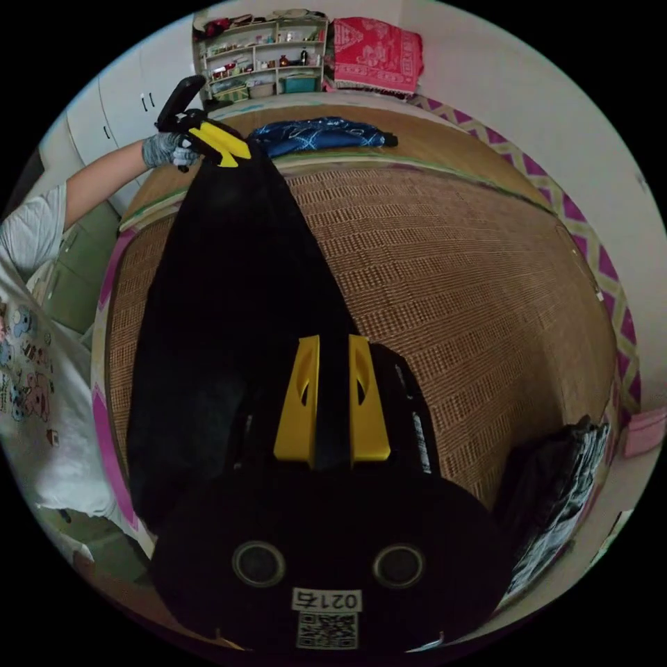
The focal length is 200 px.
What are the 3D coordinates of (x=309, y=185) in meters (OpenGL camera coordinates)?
(-0.068, 0.380, -0.396)

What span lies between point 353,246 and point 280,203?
18.8 centimetres

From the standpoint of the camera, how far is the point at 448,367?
0.974ft

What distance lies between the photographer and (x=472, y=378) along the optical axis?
296 mm

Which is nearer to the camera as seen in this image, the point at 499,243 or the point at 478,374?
the point at 478,374

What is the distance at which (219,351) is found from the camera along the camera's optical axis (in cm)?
24.8

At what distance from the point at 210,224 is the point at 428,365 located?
489 millimetres

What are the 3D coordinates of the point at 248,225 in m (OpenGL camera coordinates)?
(-0.171, 0.223, -0.322)

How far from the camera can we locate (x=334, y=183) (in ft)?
1.332

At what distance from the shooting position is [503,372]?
0.304 meters

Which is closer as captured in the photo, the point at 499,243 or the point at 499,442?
the point at 499,442

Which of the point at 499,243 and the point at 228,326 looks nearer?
the point at 228,326

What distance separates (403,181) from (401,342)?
48.8 cm

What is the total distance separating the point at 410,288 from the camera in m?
0.331

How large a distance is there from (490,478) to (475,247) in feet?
1.679

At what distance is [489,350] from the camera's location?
1.031ft

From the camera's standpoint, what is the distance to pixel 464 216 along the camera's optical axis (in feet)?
1.398

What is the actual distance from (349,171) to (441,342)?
19.97 inches

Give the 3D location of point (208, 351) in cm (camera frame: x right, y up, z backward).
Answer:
(-18.2, -1.4, -24.6)

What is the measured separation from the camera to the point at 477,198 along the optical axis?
1.564ft

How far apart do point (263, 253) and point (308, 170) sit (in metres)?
0.338
